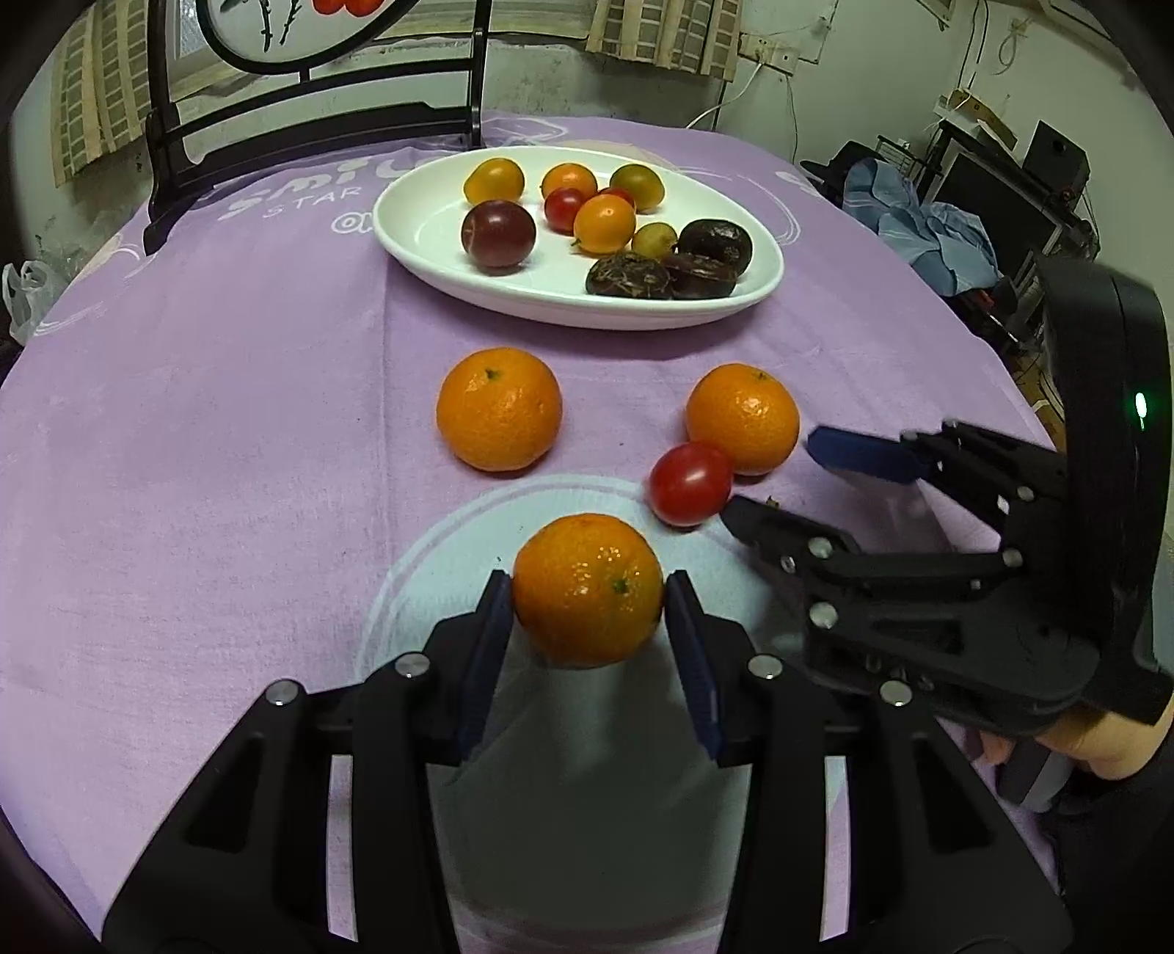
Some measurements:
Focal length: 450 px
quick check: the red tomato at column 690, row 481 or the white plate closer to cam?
red tomato
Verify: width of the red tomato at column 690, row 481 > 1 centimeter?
yes
